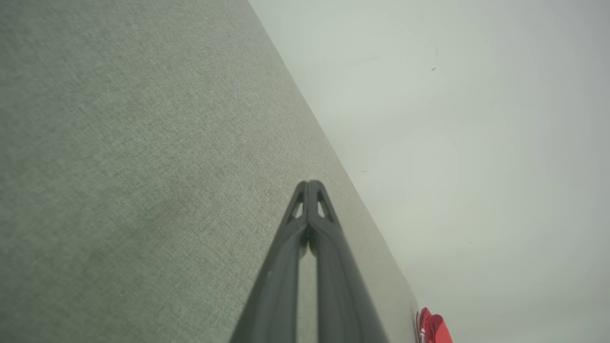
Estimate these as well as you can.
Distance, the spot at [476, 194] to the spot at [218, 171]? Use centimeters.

Estimated: 69.7 centimeters.

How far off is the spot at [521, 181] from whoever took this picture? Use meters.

About 0.586 meters from the camera.

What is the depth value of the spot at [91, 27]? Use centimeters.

It's 14.9 centimeters away.

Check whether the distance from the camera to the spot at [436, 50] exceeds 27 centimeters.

yes

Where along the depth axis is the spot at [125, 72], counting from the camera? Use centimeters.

Approximately 15.8 centimeters.

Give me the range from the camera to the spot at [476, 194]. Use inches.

24.7 inches.

